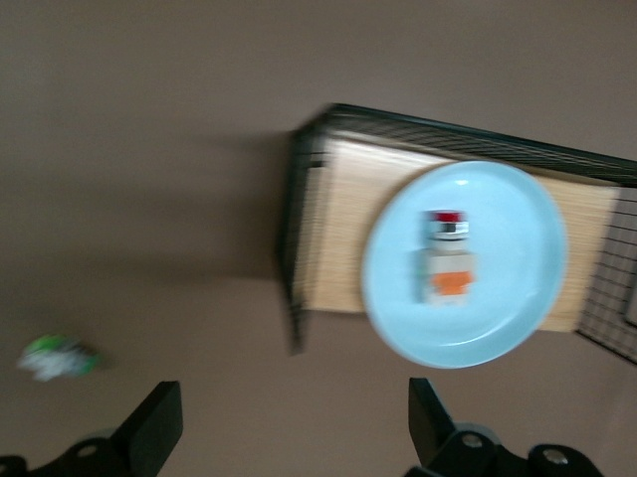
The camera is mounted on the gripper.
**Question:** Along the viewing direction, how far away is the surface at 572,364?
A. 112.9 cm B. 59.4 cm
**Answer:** B

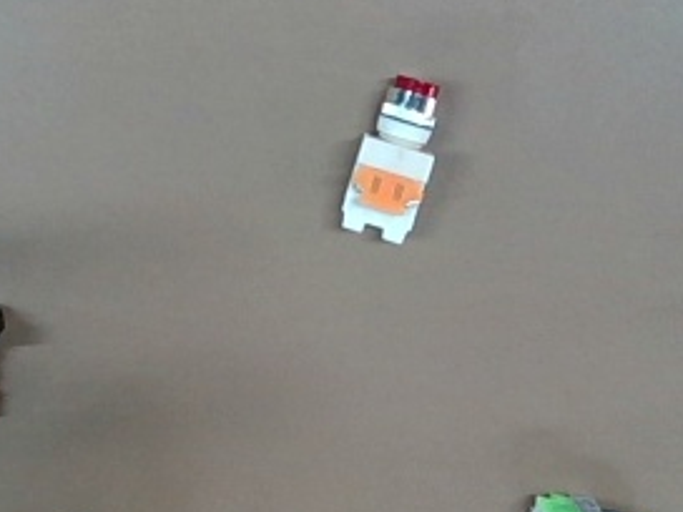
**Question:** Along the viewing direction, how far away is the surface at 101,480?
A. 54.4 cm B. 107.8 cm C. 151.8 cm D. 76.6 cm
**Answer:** A

